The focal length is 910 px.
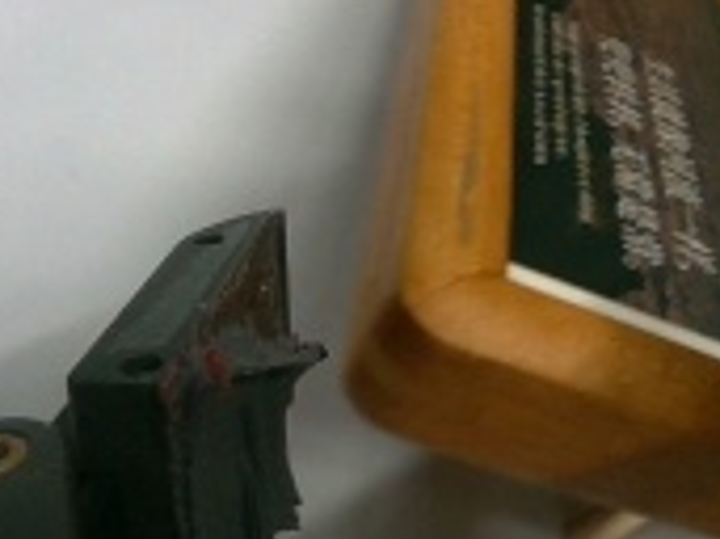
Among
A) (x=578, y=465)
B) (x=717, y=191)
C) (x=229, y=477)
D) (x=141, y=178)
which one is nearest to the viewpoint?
(x=229, y=477)

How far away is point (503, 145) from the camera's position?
0.116 metres

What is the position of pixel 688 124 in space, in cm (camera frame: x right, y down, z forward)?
(5.6, -2.5, 14.9)

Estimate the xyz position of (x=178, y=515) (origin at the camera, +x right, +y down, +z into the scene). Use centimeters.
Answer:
(-1.4, 1.9, 7.4)

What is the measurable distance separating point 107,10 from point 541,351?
114mm

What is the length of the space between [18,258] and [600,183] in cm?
9.1

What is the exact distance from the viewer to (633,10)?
17.0cm

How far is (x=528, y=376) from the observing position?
0.105 metres

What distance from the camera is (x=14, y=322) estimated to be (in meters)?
0.144

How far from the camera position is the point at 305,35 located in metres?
0.188

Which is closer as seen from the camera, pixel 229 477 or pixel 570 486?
pixel 229 477

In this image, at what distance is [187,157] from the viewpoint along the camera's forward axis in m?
0.166

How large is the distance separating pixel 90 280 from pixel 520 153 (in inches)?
2.85

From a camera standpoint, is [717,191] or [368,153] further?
[368,153]

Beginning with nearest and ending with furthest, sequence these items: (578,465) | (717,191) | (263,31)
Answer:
(578,465)
(717,191)
(263,31)

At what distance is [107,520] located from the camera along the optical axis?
0.074 metres

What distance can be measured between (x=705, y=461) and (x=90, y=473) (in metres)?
0.062

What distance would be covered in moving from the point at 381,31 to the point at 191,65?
0.141 feet

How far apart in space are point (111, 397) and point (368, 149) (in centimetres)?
11.5

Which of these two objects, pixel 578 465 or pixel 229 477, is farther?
pixel 578 465

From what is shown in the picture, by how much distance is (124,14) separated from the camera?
0.177 metres

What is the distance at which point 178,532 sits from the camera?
0.245ft

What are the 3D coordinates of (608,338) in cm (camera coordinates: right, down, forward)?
(3.1, 0.9, 11.0)
